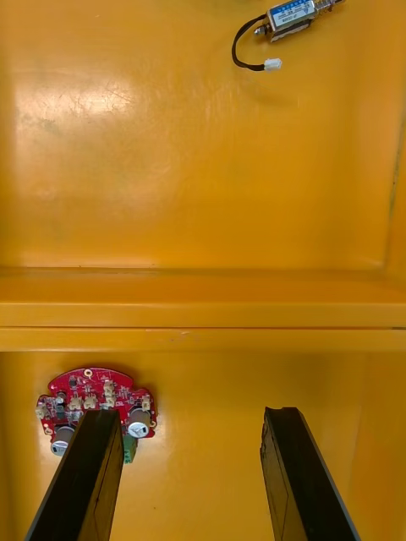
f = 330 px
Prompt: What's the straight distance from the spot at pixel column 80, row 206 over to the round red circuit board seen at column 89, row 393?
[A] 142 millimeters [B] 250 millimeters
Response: A

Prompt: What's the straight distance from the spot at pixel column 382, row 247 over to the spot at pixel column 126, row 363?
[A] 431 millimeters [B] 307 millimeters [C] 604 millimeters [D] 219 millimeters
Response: D

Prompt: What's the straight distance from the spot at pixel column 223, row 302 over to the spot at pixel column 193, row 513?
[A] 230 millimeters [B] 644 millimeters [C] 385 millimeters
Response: A

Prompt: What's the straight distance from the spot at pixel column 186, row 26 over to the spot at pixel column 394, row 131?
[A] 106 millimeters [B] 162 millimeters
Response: B

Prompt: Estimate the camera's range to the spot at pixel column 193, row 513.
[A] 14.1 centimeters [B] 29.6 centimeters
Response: B

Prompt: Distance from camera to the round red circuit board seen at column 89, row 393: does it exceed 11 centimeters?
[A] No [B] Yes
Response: B

